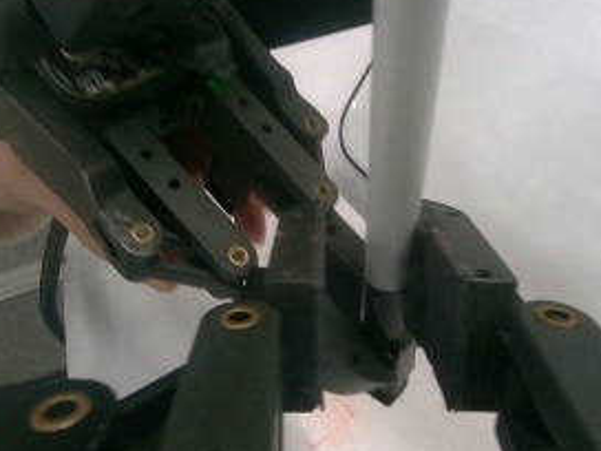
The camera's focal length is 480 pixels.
Work out whether the spot at pixel (173, 345) or the spot at pixel (586, 54) is the more distant one.

the spot at pixel (173, 345)

Range to the spot at pixel (107, 140), in m?

0.123 metres

What is the distance between the spot at pixel (518, 109) and the spot at pixel (586, 54), measured point to point, in m?

0.036 metres

How far off is the spot at pixel (56, 82) from whoever took this picture, in m?

0.116 metres

0.5 metres — is the spot at pixel (469, 116) closer than that to the camera? (yes/no)

yes

Can you tell how far the spot at pixel (54, 21) is from the camera, in m?

0.108 metres

Does the spot at pixel (518, 109) fall at a range of less than 0.5 metres from the camera? (yes/no)

yes

